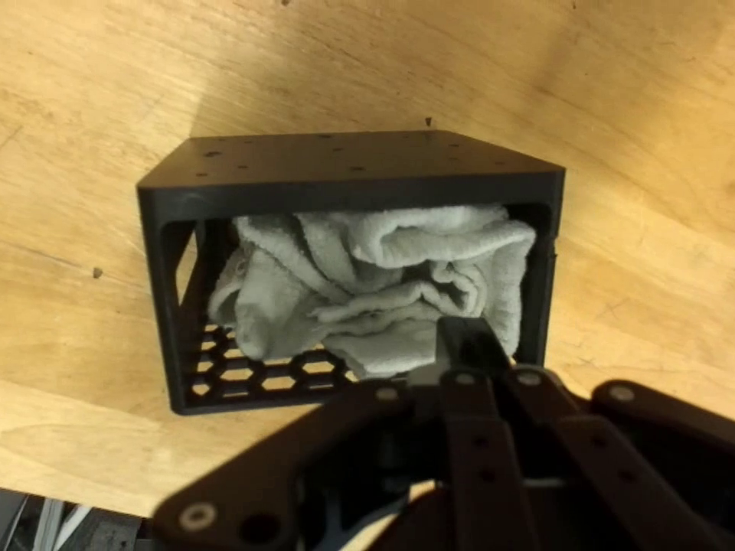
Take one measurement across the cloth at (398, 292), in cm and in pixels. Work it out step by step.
Actual span ≈ 12.4 cm
Endpoints: (209, 301), (520, 287)
Apparent span = sqrt((520 - 209)^2 + (301 - 287)^2) = 311 px
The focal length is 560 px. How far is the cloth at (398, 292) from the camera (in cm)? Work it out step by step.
Distance = focal length * actual span / apparent span = 560 * 12.4 / 311 = 22.3 cm
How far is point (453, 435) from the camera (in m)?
0.099
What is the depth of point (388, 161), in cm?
20.2
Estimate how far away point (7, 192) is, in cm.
27.9
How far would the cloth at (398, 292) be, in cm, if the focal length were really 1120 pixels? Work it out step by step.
Distance = focal length * actual span / apparent span = 1120 * 12.4 / 311 = 44.7 cm
